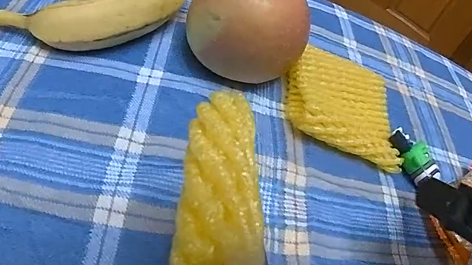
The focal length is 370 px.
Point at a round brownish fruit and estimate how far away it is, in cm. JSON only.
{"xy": [246, 23], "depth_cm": 17.5}
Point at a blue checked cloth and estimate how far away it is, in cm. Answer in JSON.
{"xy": [18, 216], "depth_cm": 13.2}
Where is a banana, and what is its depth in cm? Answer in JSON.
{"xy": [108, 18], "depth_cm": 18.1}
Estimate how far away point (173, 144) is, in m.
0.18
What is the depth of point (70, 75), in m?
0.18
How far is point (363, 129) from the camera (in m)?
0.21
